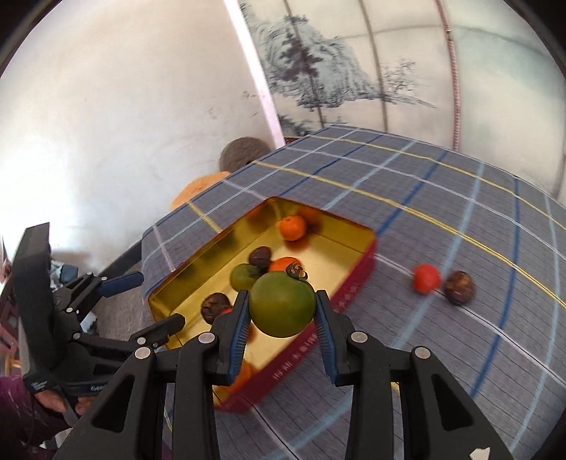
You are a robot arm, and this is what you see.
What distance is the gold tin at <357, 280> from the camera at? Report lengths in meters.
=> 0.207 m
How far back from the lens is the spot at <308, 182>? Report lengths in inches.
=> 16.8 in
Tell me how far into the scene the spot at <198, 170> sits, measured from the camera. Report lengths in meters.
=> 1.567 m
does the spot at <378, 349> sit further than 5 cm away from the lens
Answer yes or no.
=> Yes
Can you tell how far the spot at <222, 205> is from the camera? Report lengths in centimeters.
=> 45.0 cm
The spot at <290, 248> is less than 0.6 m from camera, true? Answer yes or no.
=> Yes
